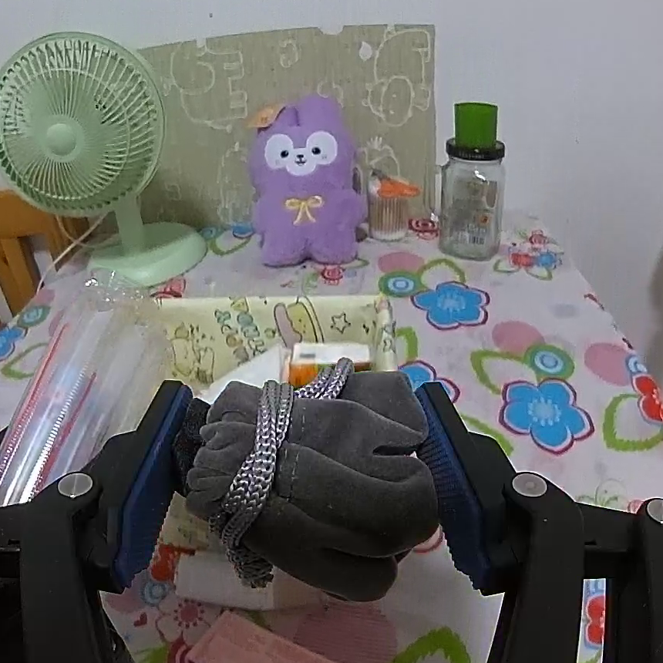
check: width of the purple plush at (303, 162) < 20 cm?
Yes
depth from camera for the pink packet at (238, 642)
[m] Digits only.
0.198
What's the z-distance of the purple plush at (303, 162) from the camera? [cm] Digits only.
57.2
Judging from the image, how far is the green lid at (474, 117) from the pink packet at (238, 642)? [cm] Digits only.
52.9
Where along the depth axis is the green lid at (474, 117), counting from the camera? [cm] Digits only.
49.2
